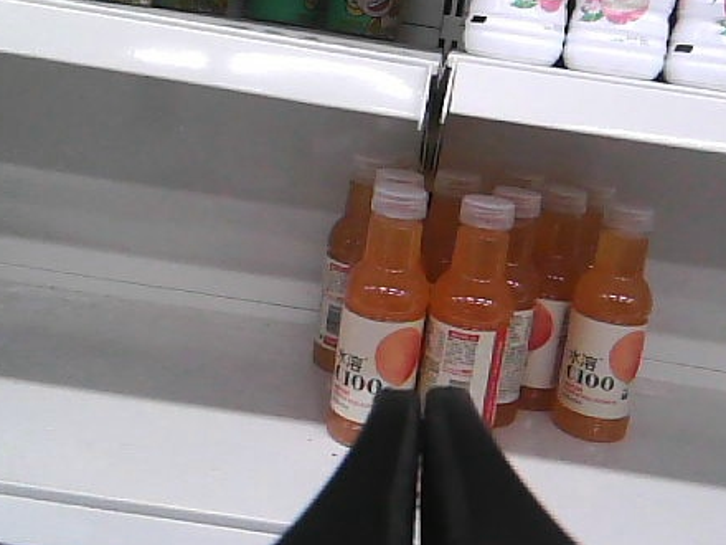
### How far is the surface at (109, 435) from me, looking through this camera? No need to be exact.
60 cm

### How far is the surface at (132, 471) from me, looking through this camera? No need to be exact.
56 cm

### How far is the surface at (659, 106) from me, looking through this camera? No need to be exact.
41 cm

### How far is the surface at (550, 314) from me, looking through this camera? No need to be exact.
69 cm

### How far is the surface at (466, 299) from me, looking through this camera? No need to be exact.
59 cm

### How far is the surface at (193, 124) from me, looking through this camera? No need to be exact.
81 cm

